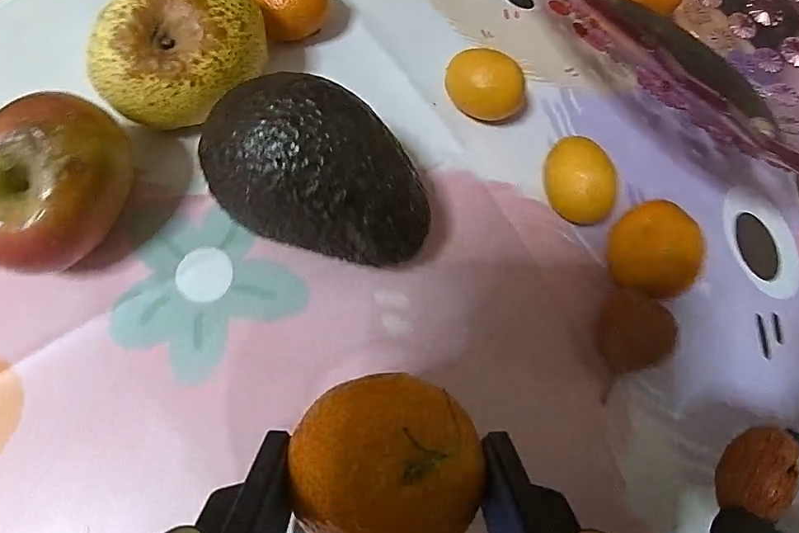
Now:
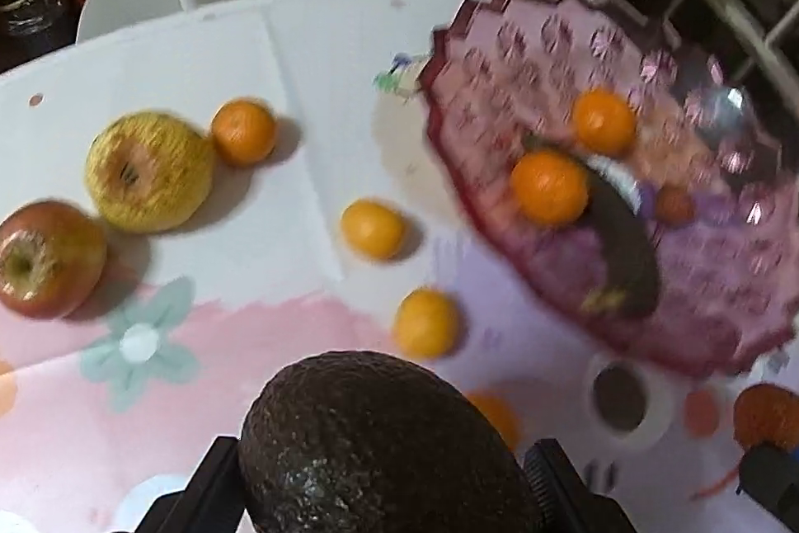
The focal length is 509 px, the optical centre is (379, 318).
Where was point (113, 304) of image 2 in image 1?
[148, 234]
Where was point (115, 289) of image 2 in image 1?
[147, 217]
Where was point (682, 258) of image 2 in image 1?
hidden
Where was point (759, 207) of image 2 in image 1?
out of view
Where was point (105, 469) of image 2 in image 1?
[191, 475]
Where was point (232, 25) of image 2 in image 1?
out of view
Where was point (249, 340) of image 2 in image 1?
hidden
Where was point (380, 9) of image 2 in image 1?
out of view
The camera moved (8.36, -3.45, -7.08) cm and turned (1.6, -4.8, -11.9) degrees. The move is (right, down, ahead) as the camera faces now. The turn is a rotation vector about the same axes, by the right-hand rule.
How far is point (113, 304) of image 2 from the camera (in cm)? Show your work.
Match in image 1: (148, 234)
Lens distortion: too large to triangulate
Depth ≈ 25.4 cm
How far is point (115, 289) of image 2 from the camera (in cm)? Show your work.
Match in image 1: (147, 217)
Lens distortion: too large to triangulate
Depth ≈ 25.6 cm
